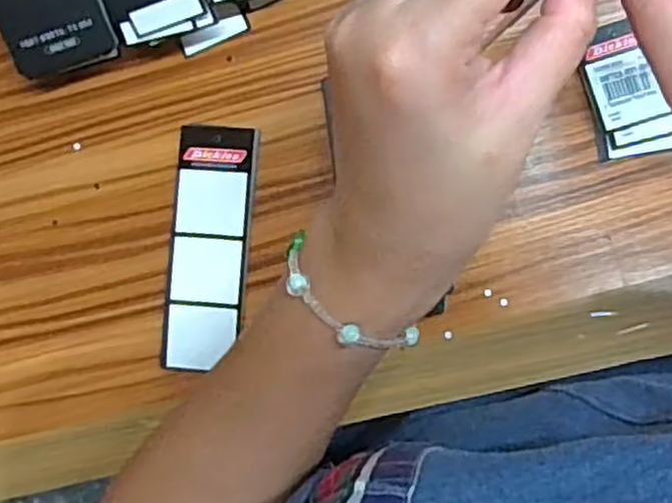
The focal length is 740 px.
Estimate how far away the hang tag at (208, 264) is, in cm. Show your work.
Edges: (219, 127), (198, 372)
Real span ~ 12.2 cm
Span in pixels = sqrt((219 - 198)**2 + (372 - 127)**2) = 246 px
Depth = focal length * real span / span in pixels = 740 * 12.2 / 246 = 36.7 cm
